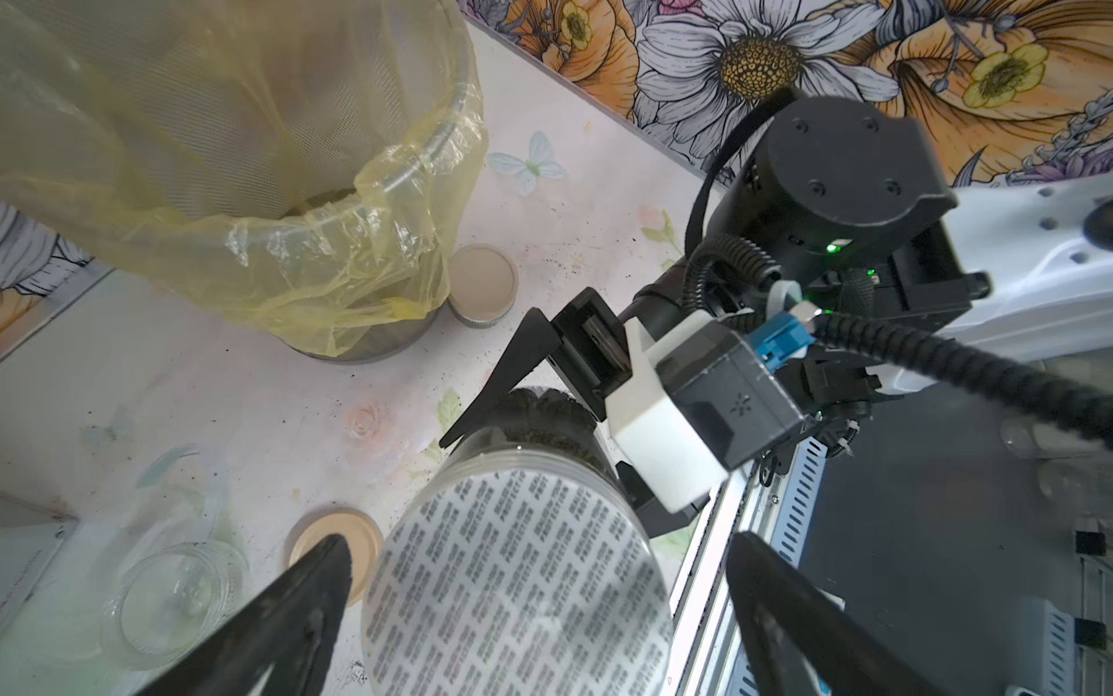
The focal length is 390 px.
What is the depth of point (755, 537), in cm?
8.9
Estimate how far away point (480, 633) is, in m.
0.099
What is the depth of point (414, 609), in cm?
10.0
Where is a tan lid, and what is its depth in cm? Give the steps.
Location: (481, 269)
Endpoints: (483, 244), (483, 327)
Apparent size = 327 - 244 = 83 px
Actual size: about 8.7 cm
Distance = focal length * actual size / apparent size = 390 * 8.7 / 83 = 40.9 cm
